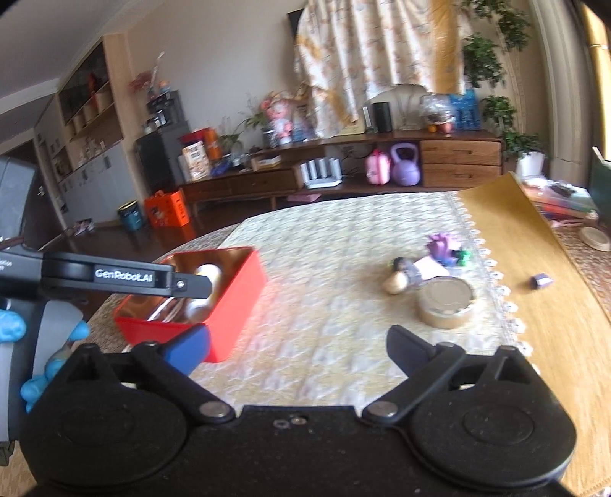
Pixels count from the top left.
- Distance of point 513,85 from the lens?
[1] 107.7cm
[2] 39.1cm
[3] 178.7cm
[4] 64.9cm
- 1
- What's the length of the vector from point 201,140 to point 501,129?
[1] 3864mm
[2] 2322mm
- 2
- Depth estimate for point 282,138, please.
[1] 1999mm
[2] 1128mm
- 1
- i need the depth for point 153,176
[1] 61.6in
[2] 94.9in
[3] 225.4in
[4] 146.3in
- 2
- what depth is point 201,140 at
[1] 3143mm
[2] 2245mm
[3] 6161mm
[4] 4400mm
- 2
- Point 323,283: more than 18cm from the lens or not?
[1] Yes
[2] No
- 1
